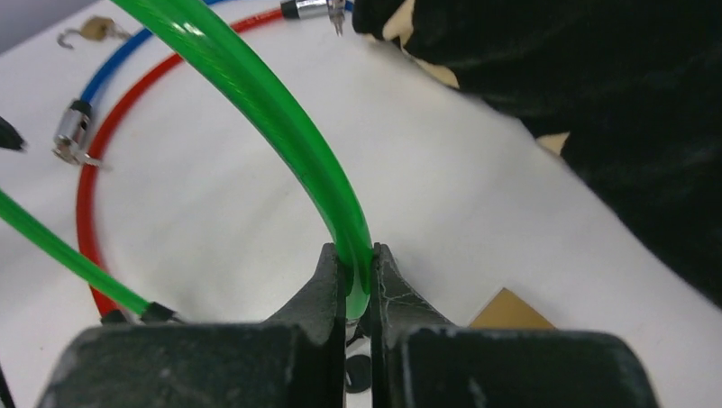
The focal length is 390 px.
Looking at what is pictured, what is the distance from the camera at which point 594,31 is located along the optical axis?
0.265 m

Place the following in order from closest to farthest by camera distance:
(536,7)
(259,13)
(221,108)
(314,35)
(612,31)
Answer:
1. (612,31)
2. (536,7)
3. (221,108)
4. (314,35)
5. (259,13)

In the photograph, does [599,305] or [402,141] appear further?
[402,141]

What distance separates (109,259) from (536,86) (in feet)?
1.378

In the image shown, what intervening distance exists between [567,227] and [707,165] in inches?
4.20

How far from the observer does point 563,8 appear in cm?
27.2

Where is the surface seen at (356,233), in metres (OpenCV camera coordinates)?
(-0.001, 0.009, 0.113)

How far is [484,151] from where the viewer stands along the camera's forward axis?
381mm

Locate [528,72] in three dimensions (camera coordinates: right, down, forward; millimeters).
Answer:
(141, -110, 324)

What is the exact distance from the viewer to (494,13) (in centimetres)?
31.4

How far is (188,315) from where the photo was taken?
33.7 centimetres

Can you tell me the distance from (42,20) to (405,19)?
22.25 inches

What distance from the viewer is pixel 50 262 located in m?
0.378

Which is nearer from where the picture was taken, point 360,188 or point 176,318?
point 176,318

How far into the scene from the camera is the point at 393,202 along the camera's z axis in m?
0.366

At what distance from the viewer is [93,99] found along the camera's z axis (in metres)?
0.480

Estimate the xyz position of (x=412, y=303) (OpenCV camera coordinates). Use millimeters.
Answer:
(12, 23, 88)

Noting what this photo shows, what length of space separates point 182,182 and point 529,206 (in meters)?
0.343

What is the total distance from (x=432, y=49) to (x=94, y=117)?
40.0cm

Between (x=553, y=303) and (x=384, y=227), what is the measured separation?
5.98 inches

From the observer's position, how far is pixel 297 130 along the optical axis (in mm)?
91

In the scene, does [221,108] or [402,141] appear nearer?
[402,141]

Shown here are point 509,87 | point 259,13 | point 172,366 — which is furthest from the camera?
point 259,13
